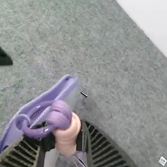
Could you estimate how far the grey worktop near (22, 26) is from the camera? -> The camera is 42.1 centimeters from the grey worktop near (22, 26).
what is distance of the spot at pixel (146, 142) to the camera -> Roughly 38.3 centimeters.
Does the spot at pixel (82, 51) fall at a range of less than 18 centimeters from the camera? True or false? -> False.
